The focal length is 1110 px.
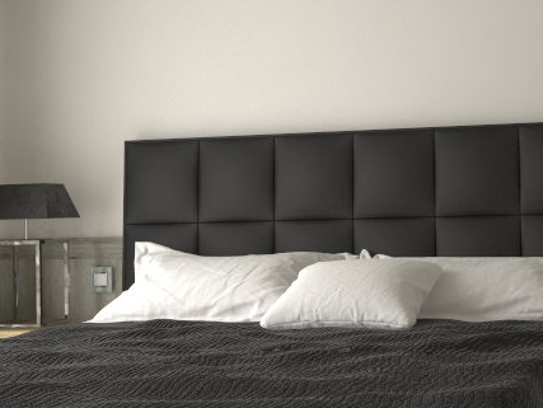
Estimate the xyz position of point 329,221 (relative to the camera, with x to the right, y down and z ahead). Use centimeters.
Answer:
(28, 8, 530)

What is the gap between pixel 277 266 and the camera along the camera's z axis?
16.3 ft

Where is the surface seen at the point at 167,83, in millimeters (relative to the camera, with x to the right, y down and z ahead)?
(-523, -618, 5748)

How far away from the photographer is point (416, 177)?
5.14 m

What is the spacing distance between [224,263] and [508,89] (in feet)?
5.06

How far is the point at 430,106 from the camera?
17.2ft

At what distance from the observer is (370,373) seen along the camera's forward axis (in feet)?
10.0

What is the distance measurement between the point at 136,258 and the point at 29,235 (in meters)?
0.77

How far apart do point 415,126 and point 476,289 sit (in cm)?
109

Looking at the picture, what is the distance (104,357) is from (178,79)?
2.37m

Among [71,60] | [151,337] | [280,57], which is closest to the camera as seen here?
[151,337]

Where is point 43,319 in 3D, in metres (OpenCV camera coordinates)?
(-1.12, 0.57, 5.73)

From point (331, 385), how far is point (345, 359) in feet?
1.90

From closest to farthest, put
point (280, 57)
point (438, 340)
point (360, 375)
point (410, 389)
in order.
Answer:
point (410, 389) < point (360, 375) < point (438, 340) < point (280, 57)

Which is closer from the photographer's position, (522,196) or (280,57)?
(522,196)

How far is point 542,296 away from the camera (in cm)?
436

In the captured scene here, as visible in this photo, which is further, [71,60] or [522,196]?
[71,60]

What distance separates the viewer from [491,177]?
5.00 m

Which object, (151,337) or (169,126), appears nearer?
(151,337)

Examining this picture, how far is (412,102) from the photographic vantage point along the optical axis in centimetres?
529

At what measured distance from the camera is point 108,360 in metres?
3.55

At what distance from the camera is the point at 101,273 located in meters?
5.84

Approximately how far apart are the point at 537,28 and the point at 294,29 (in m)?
1.20
